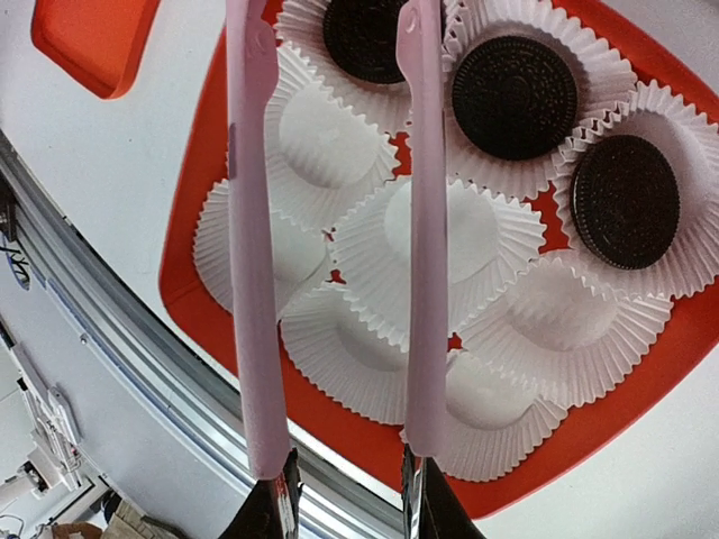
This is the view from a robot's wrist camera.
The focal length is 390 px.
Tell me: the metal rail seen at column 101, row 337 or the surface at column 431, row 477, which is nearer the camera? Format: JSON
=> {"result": "surface at column 431, row 477"}
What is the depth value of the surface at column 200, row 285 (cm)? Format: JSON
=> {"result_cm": 18.5}
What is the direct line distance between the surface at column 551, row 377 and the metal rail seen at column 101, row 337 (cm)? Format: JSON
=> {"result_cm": 36.7}
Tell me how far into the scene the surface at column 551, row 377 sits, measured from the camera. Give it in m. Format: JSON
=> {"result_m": 0.134}
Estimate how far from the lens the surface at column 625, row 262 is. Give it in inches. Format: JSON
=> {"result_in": 4.2}
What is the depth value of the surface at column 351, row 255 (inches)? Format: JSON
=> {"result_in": 5.9}
